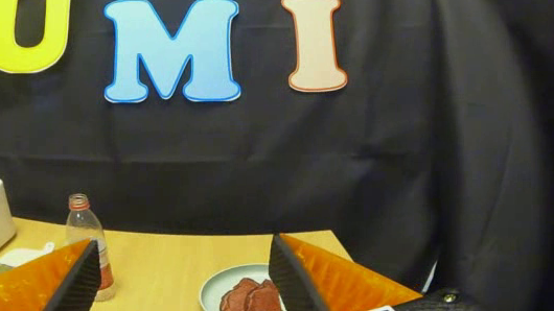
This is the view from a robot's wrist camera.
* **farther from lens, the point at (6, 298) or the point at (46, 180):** the point at (46, 180)
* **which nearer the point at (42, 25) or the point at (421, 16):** the point at (42, 25)
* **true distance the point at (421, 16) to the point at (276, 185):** 71 cm
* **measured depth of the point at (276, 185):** 94 cm
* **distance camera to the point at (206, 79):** 86 cm
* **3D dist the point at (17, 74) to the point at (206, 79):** 57 cm
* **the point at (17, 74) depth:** 71 cm
